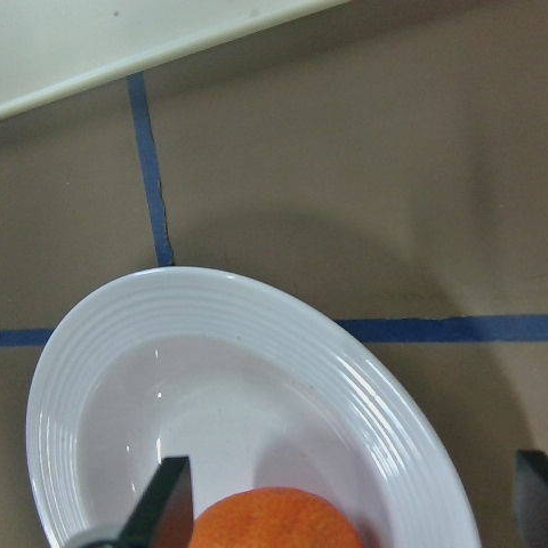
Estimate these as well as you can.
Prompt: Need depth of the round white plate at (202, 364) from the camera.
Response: 0.230 m

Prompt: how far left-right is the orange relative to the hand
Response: 0.028 m left

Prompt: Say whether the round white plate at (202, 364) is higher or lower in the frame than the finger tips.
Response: higher

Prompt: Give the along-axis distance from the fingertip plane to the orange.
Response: 0.037 m

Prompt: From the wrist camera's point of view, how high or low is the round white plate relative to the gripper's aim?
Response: 0.011 m up

